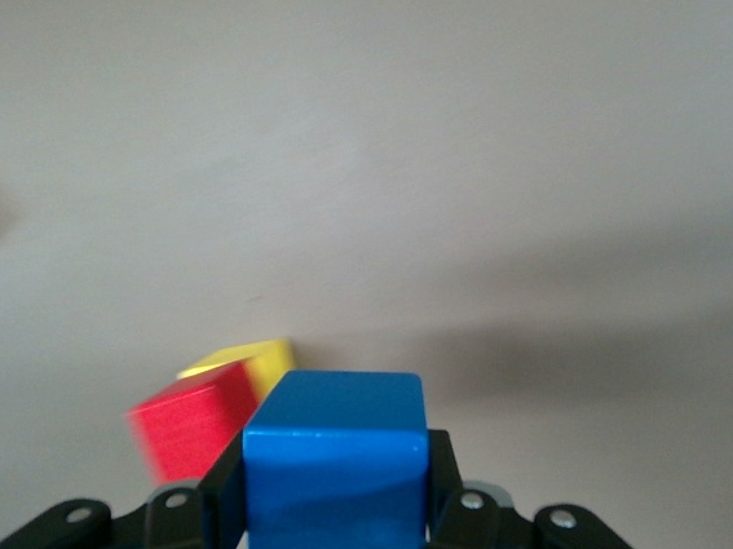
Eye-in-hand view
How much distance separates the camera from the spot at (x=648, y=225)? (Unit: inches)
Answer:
11.5in
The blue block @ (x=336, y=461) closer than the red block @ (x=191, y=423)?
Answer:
Yes
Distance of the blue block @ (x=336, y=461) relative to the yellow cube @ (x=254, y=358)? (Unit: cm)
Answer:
19.0cm
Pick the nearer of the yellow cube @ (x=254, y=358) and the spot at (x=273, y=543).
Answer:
The spot at (x=273, y=543)
